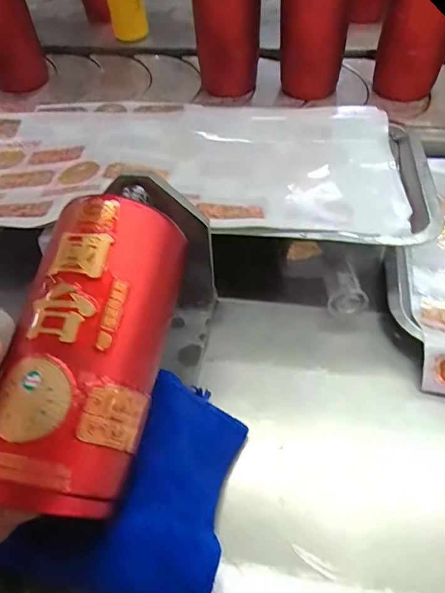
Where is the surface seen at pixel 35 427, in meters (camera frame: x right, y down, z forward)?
(-0.085, 0.059, 0.196)

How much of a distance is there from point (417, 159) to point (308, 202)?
113mm

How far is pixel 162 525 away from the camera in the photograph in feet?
0.739

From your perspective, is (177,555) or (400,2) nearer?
(177,555)

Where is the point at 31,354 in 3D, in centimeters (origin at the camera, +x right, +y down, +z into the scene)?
(-9.3, 2.8, 21.0)

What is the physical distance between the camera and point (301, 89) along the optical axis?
0.563 meters

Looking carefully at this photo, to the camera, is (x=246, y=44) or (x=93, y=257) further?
(x=246, y=44)

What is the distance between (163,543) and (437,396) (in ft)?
0.704

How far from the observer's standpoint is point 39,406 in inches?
7.82

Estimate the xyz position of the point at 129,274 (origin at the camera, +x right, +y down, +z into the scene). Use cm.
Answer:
(-5.1, -1.2, 23.7)

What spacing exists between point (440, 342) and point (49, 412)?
270mm

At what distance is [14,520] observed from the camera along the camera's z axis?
199 mm

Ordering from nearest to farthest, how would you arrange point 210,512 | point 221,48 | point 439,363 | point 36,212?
point 210,512 → point 439,363 → point 36,212 → point 221,48

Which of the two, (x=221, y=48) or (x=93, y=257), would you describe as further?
(x=221, y=48)

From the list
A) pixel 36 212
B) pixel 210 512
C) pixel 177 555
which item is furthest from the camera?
pixel 36 212

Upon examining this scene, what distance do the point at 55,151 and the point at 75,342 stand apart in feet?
1.038

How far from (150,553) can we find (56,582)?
62 mm

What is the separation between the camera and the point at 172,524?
228 mm

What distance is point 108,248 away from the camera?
0.232 metres

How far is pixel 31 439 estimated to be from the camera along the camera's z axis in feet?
0.639

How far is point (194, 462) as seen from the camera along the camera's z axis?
0.257 meters

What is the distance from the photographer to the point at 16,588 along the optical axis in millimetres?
234

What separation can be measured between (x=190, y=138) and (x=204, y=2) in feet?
0.530
